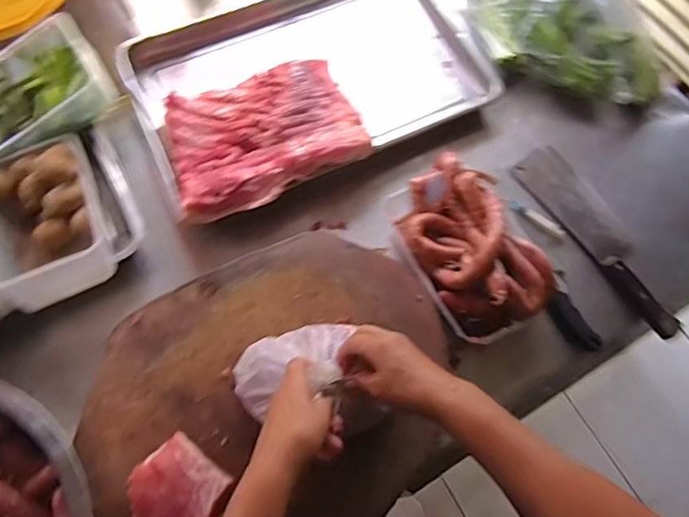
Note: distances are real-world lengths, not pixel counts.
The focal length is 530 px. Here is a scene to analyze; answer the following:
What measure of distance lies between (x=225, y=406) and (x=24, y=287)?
30.4cm

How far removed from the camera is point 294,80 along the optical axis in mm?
869

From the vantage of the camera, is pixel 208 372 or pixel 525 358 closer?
pixel 208 372

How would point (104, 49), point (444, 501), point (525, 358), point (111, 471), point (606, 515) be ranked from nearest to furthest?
point (606, 515)
point (111, 471)
point (525, 358)
point (104, 49)
point (444, 501)

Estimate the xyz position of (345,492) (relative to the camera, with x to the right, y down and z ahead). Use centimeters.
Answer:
(0.3, 26.9, 62.2)

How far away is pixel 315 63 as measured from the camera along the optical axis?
878 mm

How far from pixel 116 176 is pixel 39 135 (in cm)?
12.0

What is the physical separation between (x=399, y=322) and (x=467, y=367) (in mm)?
125

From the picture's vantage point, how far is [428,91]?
0.92 m

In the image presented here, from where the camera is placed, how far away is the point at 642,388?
1287 millimetres

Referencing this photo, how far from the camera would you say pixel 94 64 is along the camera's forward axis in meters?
0.81

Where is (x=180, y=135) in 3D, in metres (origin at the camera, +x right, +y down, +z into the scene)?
(-0.261, -0.198, 0.850)

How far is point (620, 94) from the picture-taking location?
0.85 meters

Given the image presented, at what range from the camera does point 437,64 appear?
928 mm

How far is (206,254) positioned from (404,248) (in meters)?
0.29

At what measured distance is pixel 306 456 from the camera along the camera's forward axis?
1.520ft

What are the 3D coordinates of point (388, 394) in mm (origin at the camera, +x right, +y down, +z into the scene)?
(43, 130, 515)

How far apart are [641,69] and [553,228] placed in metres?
0.34

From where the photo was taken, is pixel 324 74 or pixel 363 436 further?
pixel 324 74

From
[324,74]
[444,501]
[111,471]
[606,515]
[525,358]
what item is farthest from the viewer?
[444,501]

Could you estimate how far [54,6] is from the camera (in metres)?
0.98

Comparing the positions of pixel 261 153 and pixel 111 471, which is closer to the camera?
pixel 111 471

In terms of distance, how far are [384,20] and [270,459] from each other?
83.2 cm
